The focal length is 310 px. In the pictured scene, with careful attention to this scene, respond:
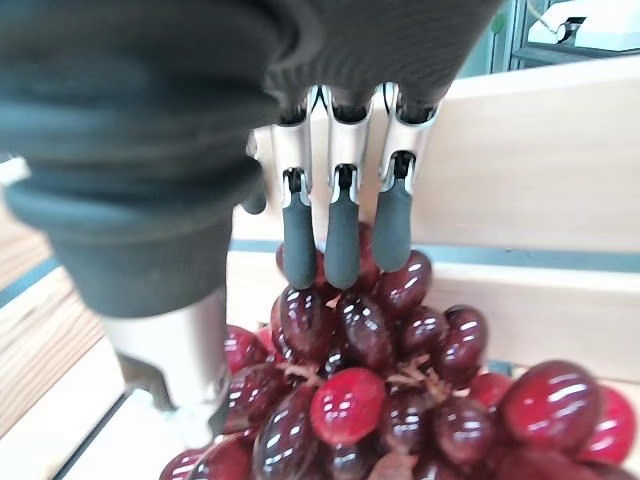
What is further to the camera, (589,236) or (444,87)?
(589,236)

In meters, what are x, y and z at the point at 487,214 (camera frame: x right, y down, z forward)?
(0.075, -0.017, 0.130)

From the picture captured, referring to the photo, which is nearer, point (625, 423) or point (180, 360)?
point (180, 360)

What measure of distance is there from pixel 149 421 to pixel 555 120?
257 millimetres

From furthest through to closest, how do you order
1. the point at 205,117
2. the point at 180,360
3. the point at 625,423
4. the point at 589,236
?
1. the point at 589,236
2. the point at 625,423
3. the point at 180,360
4. the point at 205,117

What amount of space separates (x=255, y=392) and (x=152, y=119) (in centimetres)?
9.7

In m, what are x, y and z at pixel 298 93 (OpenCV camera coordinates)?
(-0.002, -0.039, 0.076)

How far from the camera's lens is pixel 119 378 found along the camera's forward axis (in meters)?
0.243

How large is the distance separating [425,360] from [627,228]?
0.089 m

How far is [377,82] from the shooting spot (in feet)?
0.230

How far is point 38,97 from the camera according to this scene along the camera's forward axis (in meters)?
0.040

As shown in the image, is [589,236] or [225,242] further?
[589,236]

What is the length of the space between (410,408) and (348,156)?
86 millimetres

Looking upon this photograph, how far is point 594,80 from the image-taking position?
9.7 centimetres

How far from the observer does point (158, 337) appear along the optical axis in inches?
2.47

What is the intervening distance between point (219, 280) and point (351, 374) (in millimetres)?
63

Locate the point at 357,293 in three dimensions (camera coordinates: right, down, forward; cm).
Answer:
(2.1, 1.5, 12.3)

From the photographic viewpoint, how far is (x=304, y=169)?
0.383ft

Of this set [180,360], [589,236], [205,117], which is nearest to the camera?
[205,117]

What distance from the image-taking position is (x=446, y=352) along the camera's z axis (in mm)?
117

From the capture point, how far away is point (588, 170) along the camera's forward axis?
0.110 metres

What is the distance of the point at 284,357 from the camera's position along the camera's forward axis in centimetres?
12.6
